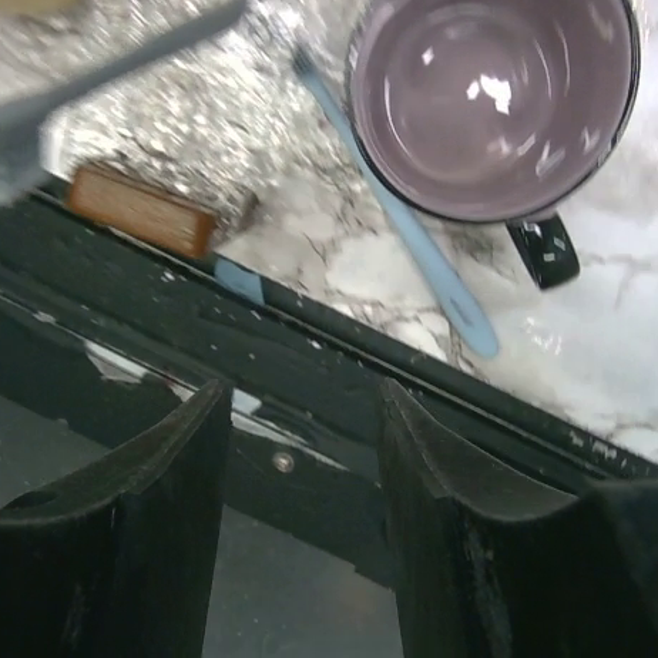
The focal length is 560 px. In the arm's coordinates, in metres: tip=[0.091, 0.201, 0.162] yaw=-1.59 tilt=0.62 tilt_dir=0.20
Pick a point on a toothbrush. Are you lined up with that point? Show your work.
Toothbrush: at (457, 302)
Where the gripper would land if it went straight down: (358, 283)
Gap right in the picture ≈ 0.051 m
Gap up in the picture ≈ -0.009 m
Picture right, in the arm's axes = (cos(yaw), sin(yaw)) = (cos(-1.59), sin(-1.59)) = (-0.019, -1.000)
Picture up, in the arm's axes = (-sin(yaw), cos(yaw)) = (1.000, -0.019)
Move = gap right × picture right + gap up × picture up = 0.051 × (-0.019, -1.000) + (-0.009) × (1.000, -0.019) = (-0.010, -0.051) m
Target = tip + move = (0.091, 0.201) + (-0.010, -0.051) = (0.081, 0.150) m
Length of the move = √((-0.010)² + (-0.051)²) = 0.052 m
Lined up (within 0.02 m)? 0.052 ≥ 0.02, so no
